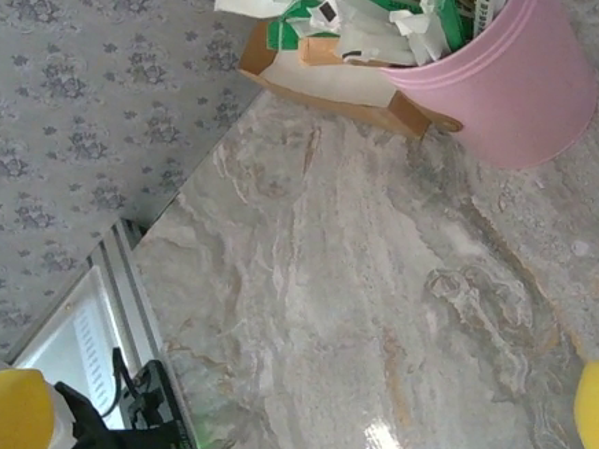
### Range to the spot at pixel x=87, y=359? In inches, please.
Roughly 26.3 inches from the viewpoint.

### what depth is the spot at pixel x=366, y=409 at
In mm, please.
About 418 millimetres.

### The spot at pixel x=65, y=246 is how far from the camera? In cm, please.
The spot at pixel x=65, y=246 sits about 70.5 centimetres away.

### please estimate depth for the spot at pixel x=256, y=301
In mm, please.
It's about 519 millimetres away.

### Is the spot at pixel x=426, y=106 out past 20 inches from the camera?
no

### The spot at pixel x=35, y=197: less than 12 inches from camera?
no

